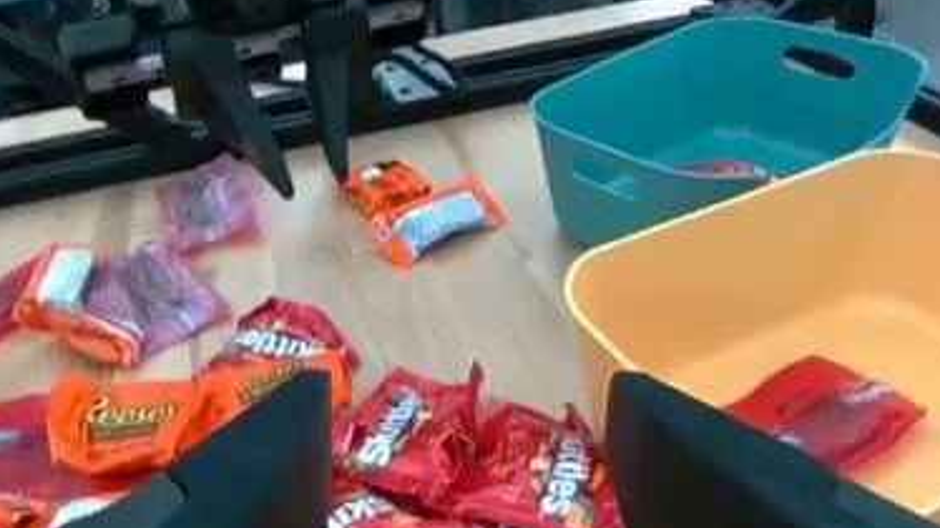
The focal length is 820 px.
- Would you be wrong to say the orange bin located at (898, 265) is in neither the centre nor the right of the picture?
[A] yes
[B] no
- [A]
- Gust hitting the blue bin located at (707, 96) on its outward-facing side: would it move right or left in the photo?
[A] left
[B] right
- [A]
